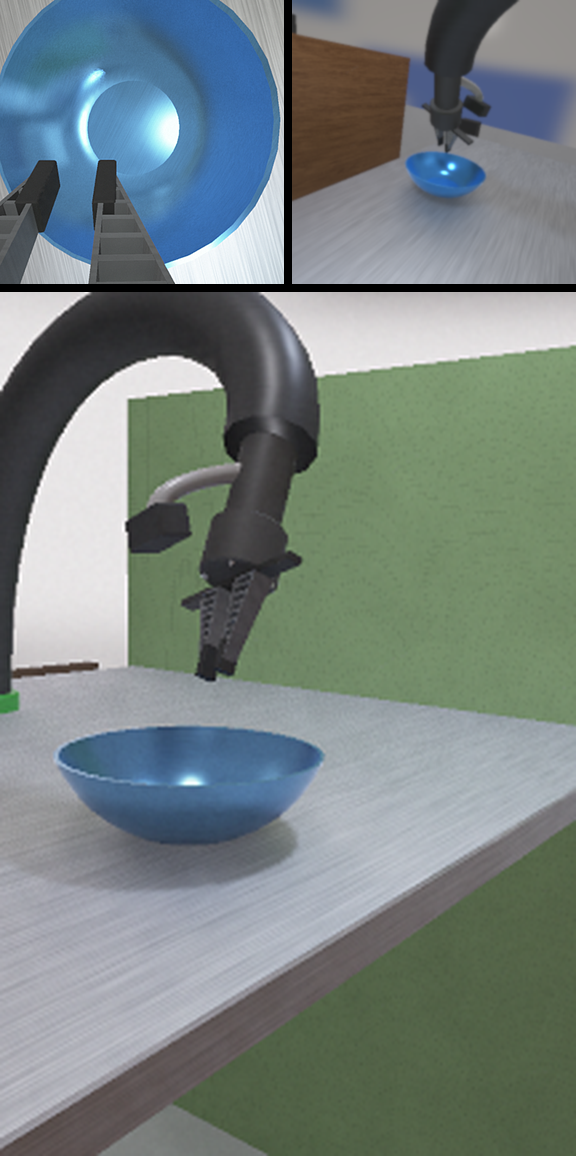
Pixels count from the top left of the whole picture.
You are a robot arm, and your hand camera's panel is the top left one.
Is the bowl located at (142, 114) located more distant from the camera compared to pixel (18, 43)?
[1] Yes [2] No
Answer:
1
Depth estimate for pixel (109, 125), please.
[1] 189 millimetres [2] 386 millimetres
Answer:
1
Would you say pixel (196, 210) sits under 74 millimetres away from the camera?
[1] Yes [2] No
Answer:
2
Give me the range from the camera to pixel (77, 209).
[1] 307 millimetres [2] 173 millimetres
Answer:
2
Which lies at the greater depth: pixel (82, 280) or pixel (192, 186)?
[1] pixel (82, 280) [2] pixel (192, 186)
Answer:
1
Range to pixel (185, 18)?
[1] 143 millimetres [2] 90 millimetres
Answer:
1
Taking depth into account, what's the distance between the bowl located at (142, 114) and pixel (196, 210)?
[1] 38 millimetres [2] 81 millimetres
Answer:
2
